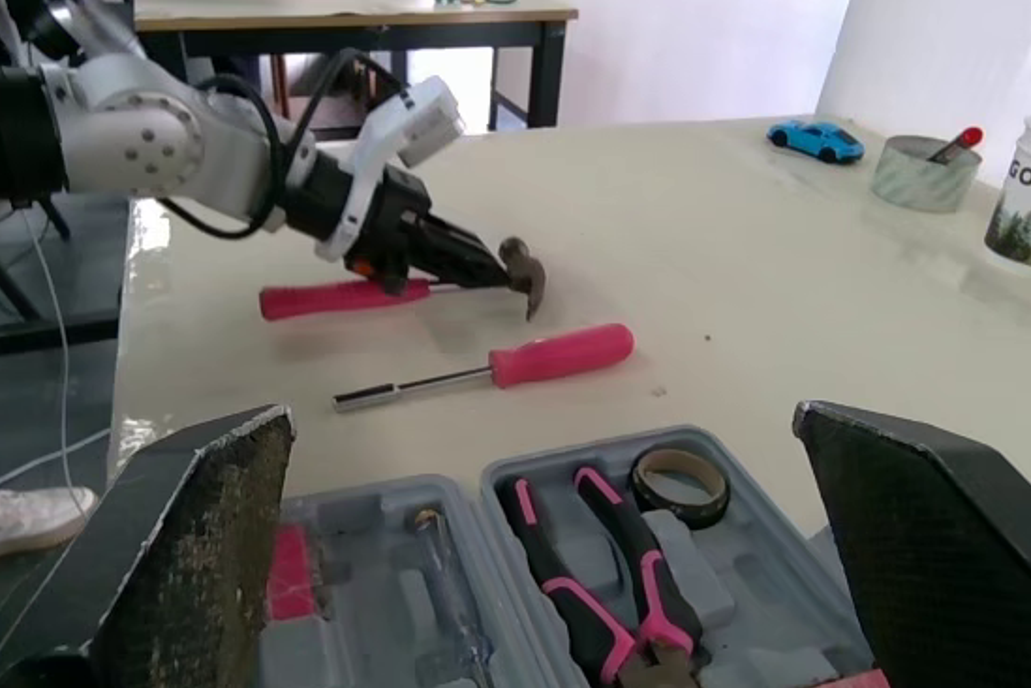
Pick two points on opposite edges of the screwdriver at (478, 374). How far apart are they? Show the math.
Actual span ≈ 16.7 cm
Endpoints: (335, 408), (631, 339)
Span in the image = √((631 − 335)² + (408 − 339)²) = 304 px
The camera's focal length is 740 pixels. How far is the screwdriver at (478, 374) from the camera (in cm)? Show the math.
Depth = focal length × actual span ÷ span in the image = 740 × 16.7 ÷ 304 = 40.7 cm
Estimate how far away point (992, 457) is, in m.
0.072
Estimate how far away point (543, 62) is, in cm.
128.6
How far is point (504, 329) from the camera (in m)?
0.448
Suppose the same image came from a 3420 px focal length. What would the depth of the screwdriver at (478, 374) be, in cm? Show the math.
Depth = focal length × actual span ÷ span in the image = 3420 × 16.7 ÷ 304 = 187.9 cm
